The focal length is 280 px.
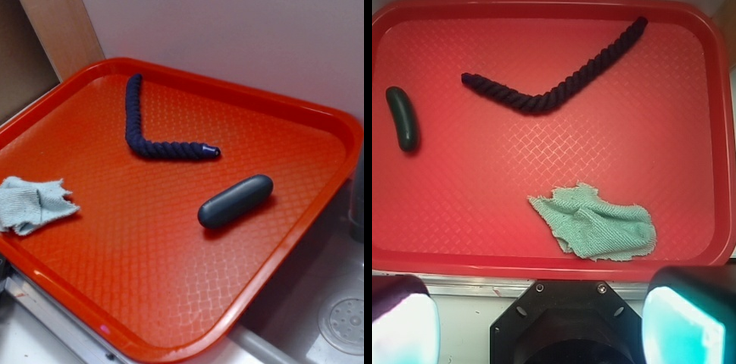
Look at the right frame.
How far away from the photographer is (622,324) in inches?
9.69

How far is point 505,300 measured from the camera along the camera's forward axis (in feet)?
0.867

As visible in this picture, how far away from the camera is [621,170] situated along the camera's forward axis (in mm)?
285

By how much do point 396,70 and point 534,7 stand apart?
0.532 ft

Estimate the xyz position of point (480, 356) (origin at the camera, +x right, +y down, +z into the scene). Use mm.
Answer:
(-71, 169, 255)

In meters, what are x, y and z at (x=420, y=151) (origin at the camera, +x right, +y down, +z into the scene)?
(-0.138, -0.032, 0.278)

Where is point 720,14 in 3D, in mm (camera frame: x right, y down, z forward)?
(179, -180, 298)

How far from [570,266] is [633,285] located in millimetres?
63

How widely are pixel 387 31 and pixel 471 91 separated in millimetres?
124

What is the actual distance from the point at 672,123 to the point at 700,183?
0.220ft

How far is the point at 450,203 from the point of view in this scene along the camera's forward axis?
27.3 cm

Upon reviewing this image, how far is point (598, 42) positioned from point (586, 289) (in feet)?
0.828

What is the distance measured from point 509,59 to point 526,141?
0.297 feet

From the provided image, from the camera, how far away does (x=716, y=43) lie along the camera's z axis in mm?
295

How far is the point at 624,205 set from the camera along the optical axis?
0.917 feet

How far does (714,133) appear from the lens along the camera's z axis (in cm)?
29.2

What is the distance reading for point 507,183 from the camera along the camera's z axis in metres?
0.279

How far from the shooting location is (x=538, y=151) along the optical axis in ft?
0.930
